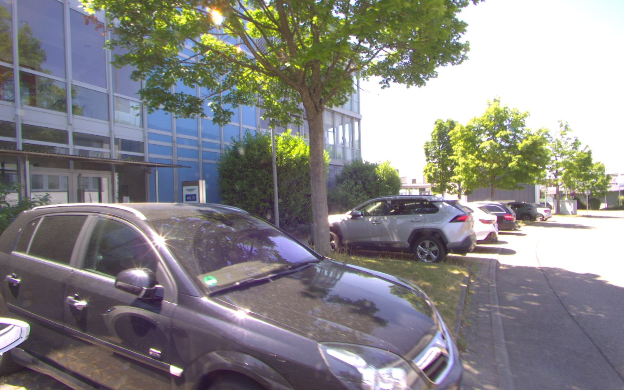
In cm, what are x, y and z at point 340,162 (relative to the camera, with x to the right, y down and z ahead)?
(195, -264, 2239)

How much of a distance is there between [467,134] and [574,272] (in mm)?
17400

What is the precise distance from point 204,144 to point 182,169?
63.1 inches

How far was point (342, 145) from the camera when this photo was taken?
23.0m

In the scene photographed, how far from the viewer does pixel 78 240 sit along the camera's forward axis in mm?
2342

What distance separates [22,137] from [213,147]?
22.0 feet

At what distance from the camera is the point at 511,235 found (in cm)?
1502

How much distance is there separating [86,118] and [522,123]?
2451 cm

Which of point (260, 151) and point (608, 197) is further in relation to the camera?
point (608, 197)

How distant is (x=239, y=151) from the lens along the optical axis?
40.2 ft

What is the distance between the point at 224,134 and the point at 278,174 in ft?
15.7

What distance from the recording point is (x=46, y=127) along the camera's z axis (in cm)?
911

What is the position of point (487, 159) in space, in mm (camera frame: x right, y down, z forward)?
(14141, -3206, 25718)

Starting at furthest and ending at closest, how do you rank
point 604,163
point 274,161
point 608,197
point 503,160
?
point 608,197 > point 604,163 > point 503,160 > point 274,161

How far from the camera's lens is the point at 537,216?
24.1 m

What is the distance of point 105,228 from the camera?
245cm

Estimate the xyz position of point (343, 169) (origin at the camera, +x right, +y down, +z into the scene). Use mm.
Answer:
(1937, -1885, 19867)

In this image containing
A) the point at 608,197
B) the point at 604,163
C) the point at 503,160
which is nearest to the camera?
the point at 503,160

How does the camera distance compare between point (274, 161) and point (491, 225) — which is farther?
point (274, 161)

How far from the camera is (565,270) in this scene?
745 cm

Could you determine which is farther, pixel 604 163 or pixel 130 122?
pixel 604 163

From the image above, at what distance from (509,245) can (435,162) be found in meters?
18.3

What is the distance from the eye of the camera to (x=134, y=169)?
1198 cm
